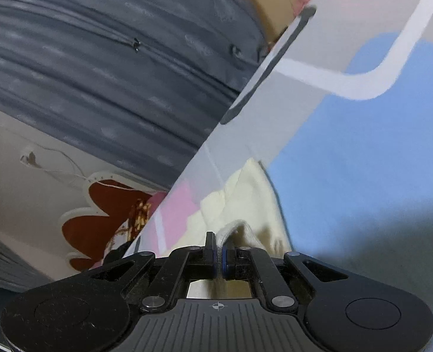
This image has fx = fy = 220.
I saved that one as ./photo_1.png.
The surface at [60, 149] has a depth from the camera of 1.224 metres.
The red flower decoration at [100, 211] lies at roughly 1.494 metres from the camera.
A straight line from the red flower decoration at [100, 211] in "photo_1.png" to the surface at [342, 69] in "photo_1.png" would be 1.696 metres long.
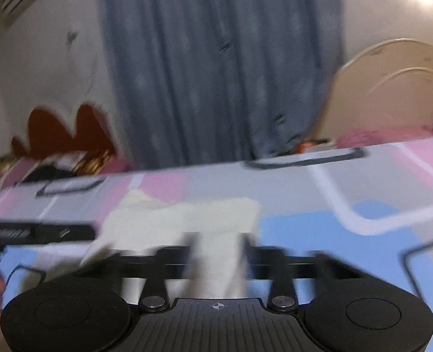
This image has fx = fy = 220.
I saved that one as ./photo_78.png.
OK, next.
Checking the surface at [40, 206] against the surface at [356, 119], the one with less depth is the surface at [40, 206].
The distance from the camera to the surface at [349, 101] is 1.086 metres.
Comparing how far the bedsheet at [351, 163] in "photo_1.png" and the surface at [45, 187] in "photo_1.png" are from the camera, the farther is the surface at [45, 187] in "photo_1.png".
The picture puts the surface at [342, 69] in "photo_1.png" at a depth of 0.211 metres.
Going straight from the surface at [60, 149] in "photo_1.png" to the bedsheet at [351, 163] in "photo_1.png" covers 1.598 metres.
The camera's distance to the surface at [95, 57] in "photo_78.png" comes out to 1.167 metres.
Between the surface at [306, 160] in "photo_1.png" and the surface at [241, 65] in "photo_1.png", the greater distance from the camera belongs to the surface at [241, 65] in "photo_1.png".
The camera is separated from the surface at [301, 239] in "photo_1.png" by 0.186 metres.
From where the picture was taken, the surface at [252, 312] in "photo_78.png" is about 0.052 metres away.
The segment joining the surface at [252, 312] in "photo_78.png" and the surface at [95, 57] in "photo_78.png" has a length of 1.633 metres.
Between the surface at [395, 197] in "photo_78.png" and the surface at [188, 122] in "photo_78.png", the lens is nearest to the surface at [395, 197] in "photo_78.png".
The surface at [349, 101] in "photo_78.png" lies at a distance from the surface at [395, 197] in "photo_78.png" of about 1.094 metres.
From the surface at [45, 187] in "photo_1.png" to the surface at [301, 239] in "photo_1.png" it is 1.836 metres.
